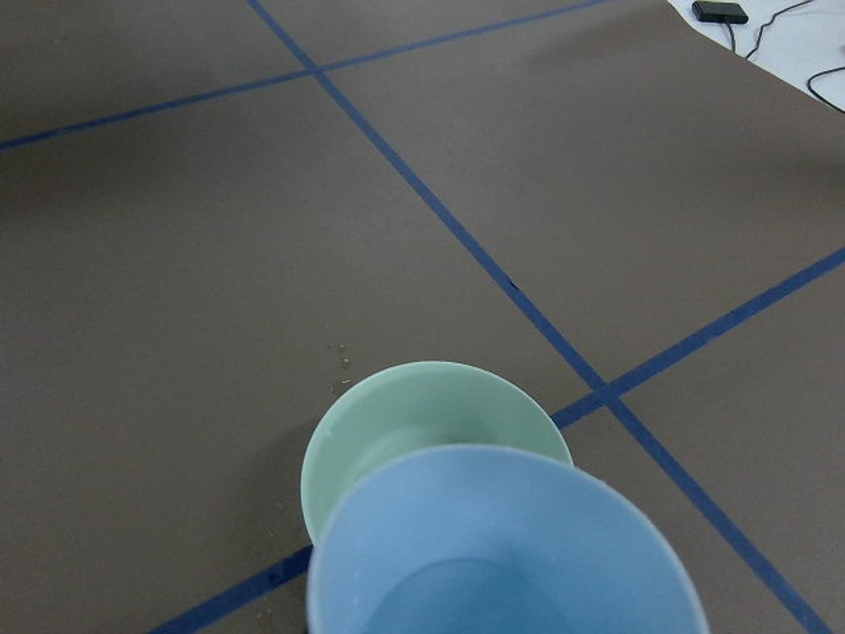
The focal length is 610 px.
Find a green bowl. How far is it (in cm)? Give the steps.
Position in the image: (398, 423)
Endpoints: (301, 472), (533, 400)
Size in pixels = sqrt((533 - 301)**2 + (472 - 400)**2) = 243 px
Real size ~ 11.2 cm
Depth = focal length * real size / size in pixels = 610 * 11.2 / 243 = 28.1 cm
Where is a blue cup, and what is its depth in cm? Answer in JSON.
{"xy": [502, 530], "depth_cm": 18.7}
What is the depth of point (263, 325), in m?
0.366
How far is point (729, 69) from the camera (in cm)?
60.0
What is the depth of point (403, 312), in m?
0.379
